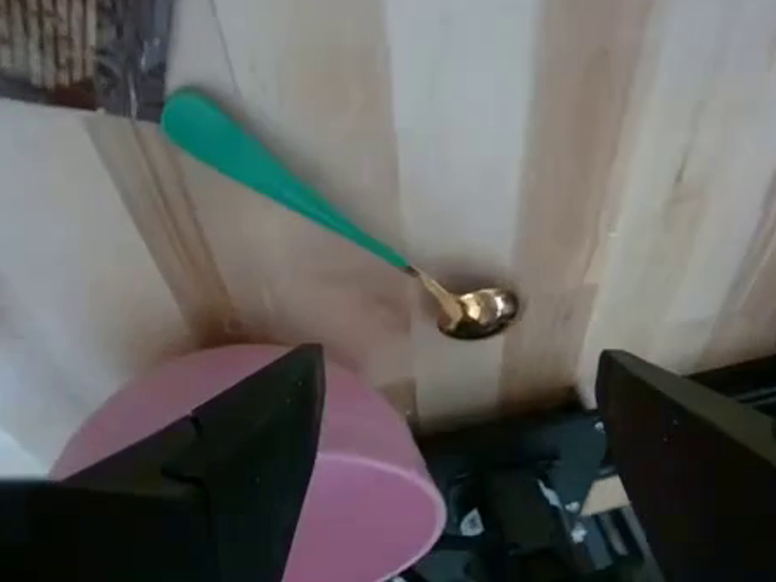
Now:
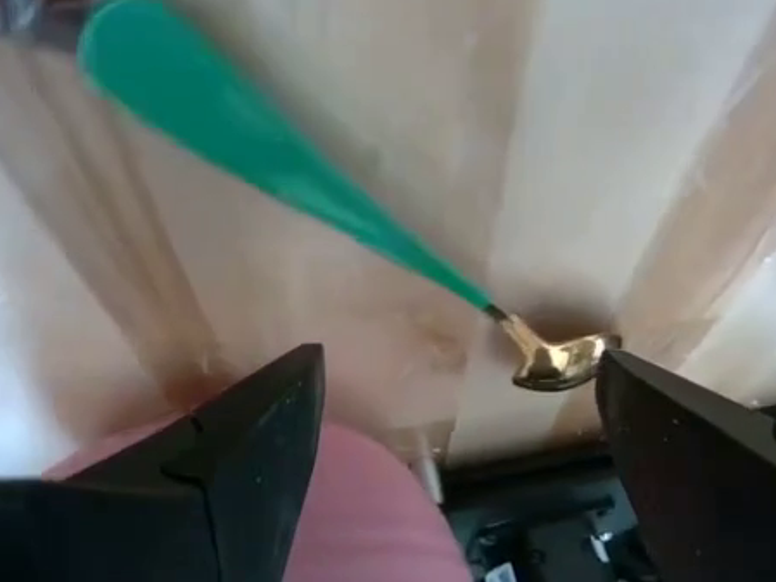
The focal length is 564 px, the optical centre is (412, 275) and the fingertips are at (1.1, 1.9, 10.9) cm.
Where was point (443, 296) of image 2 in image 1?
[379, 264]
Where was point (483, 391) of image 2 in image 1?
[428, 347]
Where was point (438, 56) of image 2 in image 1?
[344, 110]
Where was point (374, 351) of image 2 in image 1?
[341, 313]
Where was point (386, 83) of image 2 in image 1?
[319, 128]
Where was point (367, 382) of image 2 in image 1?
[340, 340]
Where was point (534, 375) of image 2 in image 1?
[461, 326]
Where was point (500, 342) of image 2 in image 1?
[428, 301]
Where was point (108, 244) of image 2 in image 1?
[167, 235]
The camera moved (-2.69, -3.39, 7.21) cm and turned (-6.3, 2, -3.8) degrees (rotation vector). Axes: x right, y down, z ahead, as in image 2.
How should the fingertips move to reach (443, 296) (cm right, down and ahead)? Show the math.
In image 1: (379, 264)
Lens distortion: small
Without the rotation = (379, 264) rotated by (6.3, -2, 3.8) degrees = (362, 199)
Shift in y = 199 - 296 = -97 px
Pixels from centre = 199 - 275 = -76 px
Depth = (focal length * move down - pixels from centre * move ahead) / shift = (564 * (-3.39) - (-76) * 7.21) / (-97) = (-1911.96 - (-547.96)) / (-97) = -1364 / (-97) = 14.1 cm
Right of the camera = (x - centre x) * depth / focal length = (443 - 412) * 14.1 / 564 = 0.8 cm
Down from the camera = (y - centre y) * depth / focal length = (296 - 275) * 14.1 / 564 = 0.5 cm
Offset = (right, down, depth) - fingertips = (0.8, 0.5, 14.1) - (1.1, 1.9, 10.9) = (-0.3, -1.4, 3.2) cm
Between the fingers? no
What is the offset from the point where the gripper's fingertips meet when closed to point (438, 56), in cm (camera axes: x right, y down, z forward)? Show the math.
In image 1: (344, 110)
Lens distortion: small
Without the rotation = (344, 110) rotated by (6.3, -2, 3.8) degrees = (335, 34)
Shift in x = 335 - 438 = -103 px
Pixels from centre = 335 - 412 = -77 px
Depth = (focal length * move right - pixels from centre * move ahead) / shift = (564 * (-2.69) - (-77) * 7.21) / (-103) = (-1517.16 - (-555.17)) / (-103) = -961.99 / (-103) = 9.3 cm
Right of the camera = (x - centre x) * depth / focal length = (438 - 412) * 9.3 / 564 = 0.4 cm
Down from the camera = (y - centre y) * depth / focal length = (56 - 275) * 9.3 / 564 = -3.6 cm
Offset = (right, down, depth) - fingertips = (0.4, -3.6, 9.3) - (1.1, 1.9, 10.9) = (-0.7, -5.5, -1.6) cm
Between the fingers? no
